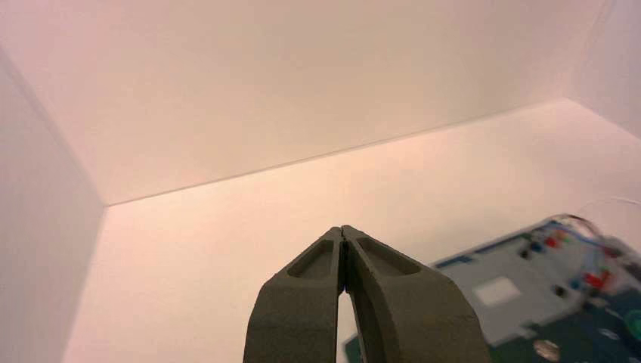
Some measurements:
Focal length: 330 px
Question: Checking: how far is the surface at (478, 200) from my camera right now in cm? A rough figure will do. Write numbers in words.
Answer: fifty-seven centimetres

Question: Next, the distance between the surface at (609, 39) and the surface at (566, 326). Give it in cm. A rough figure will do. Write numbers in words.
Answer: sixty-seven centimetres

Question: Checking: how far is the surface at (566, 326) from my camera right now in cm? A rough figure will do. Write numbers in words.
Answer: thirty-five centimetres

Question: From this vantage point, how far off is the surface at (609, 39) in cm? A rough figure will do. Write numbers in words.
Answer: sixty-nine centimetres

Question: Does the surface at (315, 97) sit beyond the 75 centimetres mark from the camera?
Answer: no

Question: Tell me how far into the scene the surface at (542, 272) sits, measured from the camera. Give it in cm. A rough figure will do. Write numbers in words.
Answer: forty centimetres

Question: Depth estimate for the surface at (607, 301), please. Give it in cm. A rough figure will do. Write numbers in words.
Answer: thirty-seven centimetres

